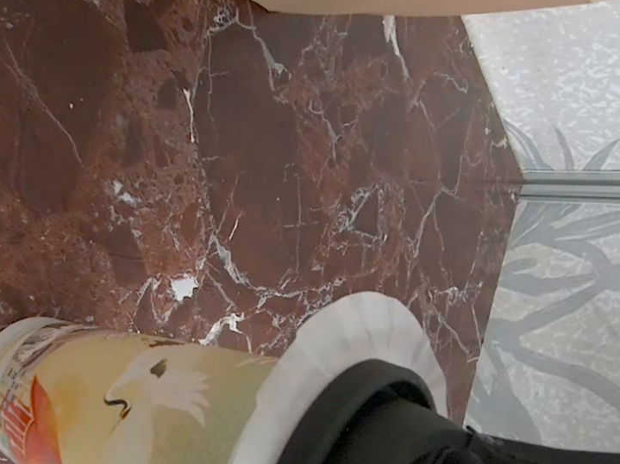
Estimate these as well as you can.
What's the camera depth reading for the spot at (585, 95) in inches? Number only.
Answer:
30.0
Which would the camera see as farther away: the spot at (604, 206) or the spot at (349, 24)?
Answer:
spot at (604, 206)
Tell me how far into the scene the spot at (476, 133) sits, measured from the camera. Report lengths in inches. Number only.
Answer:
28.1
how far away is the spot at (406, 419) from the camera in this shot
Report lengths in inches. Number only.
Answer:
5.8
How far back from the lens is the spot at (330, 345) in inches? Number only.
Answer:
5.8
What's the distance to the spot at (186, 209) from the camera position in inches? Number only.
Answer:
13.0
